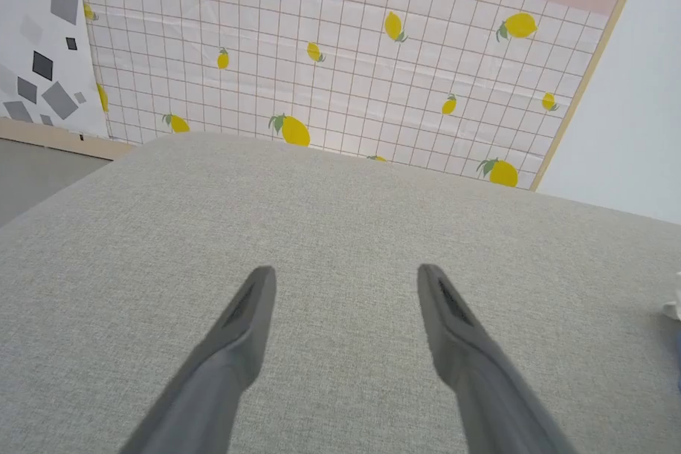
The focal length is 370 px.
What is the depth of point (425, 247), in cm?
34.4
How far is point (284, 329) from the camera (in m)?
0.249
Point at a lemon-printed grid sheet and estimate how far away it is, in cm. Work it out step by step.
Location: (427, 83)
Endpoints: (100, 92), (575, 92)
Apparent size = 575 - 100 = 475 px
Actual size: about 128.0 cm
Distance = focal length * actual size / apparent size = 370 * 128.0 / 475 = 99.7 cm
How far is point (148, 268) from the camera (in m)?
0.278
